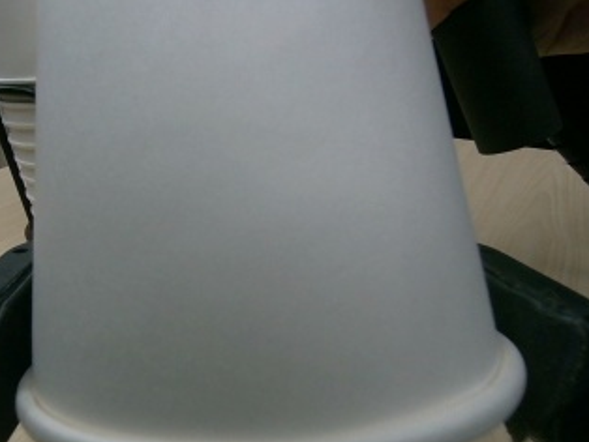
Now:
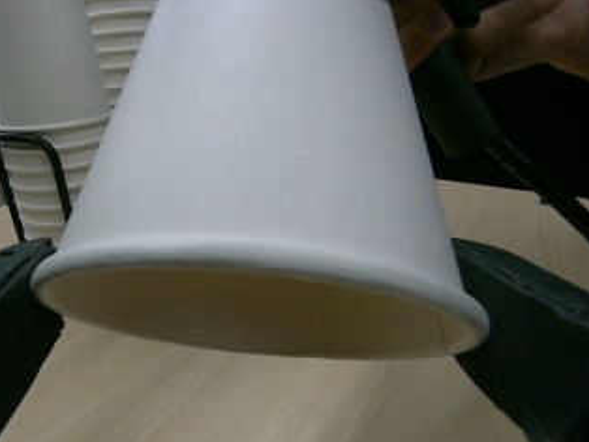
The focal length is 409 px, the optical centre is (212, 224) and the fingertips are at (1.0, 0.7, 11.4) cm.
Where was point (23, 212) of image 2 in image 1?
[24, 170]
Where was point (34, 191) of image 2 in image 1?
[34, 148]
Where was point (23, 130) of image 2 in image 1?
[19, 81]
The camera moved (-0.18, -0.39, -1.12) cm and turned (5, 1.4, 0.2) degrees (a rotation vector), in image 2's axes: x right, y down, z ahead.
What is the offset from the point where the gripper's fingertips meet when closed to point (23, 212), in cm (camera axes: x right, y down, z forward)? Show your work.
Match in image 1: (24, 170)
Lens distortion: small
With the camera's turn undone = (24, 170) rotated by (-5, -1.4, -0.2) degrees = (13, 206)
Shift in x = 13 - 23 = -10 px
Pixels from centre = 13 - 212 = -199 px
Depth = (focal length * move right - pixels from centre * move ahead) / shift = (409 * (-0.18) - (-199) * (-1.12)) / (-10) = (-73.62 - 222.88) / (-10) = -296.5 / (-10) = 29.6 cm
Right of the camera = (x - centre x) * depth / focal length = (23 - 212) * 29.6 / 409 = -13.7 cm
Down from the camera = (y - centre y) * depth / focal length = (212 - 224) * 29.6 / 409 = -0.9 cm
Offset = (right, down, depth) - fingertips = (-13.7, -0.9, 29.6) - (1.0, 0.7, 11.4) = (-14.7, -1.6, 18.2) cm
Is that point where the fingertips would close? no
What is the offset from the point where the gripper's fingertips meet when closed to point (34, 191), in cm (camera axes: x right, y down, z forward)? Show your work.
Match in image 1: (34, 148)
Lens distortion: small
With the camera's turn undone = (34, 148) rotated by (-5, -1.4, -0.2) degrees = (24, 184)
Shift in x = 24 - 34 = -10 px
Pixels from centre = 24 - 212 = -188 px
Depth = (focal length * move right - pixels from centre * move ahead) / shift = (409 * (-0.18) - (-188) * (-1.12)) / (-10) = (-73.62 - 210.56) / (-10) = -284.18 / (-10) = 28.4 cm
Right of the camera = (x - centre x) * depth / focal length = (34 - 212) * 28.4 / 409 = -12.4 cm
Down from the camera = (y - centre y) * depth / focal length = (191 - 224) * 28.4 / 409 = -2.3 cm
Offset = (right, down, depth) - fingertips = (-12.4, -2.3, 28.4) - (1.0, 0.7, 11.4) = (-13.4, -3.0, 17.0) cm
Is that point where the fingertips would close? no
